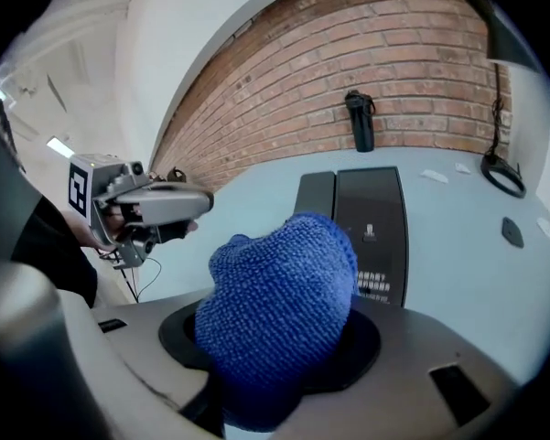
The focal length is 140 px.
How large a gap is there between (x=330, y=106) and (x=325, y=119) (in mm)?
56

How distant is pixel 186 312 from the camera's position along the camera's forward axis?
0.060 meters

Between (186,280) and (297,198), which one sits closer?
(297,198)

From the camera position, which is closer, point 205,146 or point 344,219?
point 344,219

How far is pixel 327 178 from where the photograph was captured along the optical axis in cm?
16.4

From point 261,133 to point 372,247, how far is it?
75.2 centimetres

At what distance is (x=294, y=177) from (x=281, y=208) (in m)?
0.165

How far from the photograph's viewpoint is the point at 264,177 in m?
0.551

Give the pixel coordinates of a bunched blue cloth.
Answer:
(279, 311)

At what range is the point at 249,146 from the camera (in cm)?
76.4

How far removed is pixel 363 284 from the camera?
10.4 cm

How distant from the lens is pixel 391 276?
0.094m

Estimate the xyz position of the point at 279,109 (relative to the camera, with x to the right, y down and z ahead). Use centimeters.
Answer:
(2.4, -50.1, 52.2)

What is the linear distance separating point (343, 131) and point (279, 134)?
30.5 centimetres

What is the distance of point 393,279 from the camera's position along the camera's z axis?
0.093m

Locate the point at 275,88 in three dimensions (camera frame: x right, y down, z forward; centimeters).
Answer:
(0.5, -57.3, 45.8)

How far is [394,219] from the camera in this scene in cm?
11.0

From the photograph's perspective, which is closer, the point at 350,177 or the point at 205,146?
the point at 350,177
